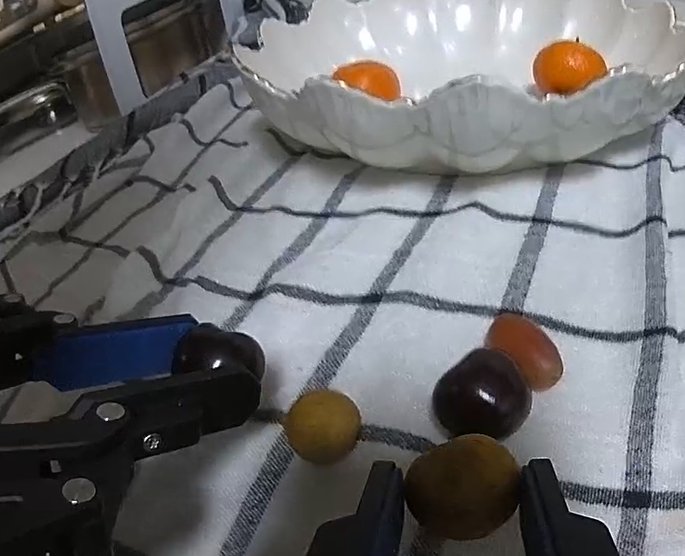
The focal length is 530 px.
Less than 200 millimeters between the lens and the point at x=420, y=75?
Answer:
No.
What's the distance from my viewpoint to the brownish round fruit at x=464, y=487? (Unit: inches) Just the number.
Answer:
4.2
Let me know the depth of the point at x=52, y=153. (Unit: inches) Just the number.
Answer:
19.9
